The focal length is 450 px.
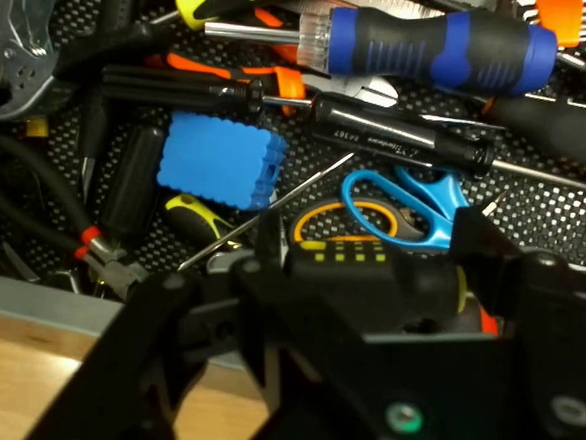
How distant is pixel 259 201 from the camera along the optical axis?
28.8 centimetres

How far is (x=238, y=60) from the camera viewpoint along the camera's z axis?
0.966 ft

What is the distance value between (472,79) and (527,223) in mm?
104

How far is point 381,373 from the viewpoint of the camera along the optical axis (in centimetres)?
7.5

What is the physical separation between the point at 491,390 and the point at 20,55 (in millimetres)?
329

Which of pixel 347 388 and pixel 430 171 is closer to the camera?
pixel 347 388

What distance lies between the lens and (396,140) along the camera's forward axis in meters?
0.261

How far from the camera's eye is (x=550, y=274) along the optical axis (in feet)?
0.362

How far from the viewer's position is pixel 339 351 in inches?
3.20

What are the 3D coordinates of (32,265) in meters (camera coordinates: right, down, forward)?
(-0.186, 0.033, 0.327)

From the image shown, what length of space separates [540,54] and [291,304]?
21.2cm

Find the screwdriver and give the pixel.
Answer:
(371, 281)

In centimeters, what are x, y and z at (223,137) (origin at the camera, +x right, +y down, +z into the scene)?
(-4.3, -5.1, 28.0)

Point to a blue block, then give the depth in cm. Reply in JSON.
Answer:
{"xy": [218, 158], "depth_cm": 28.1}

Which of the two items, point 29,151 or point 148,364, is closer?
point 148,364

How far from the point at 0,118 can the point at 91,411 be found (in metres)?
0.290

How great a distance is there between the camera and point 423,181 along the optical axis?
283mm

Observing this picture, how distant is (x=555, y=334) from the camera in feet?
0.278
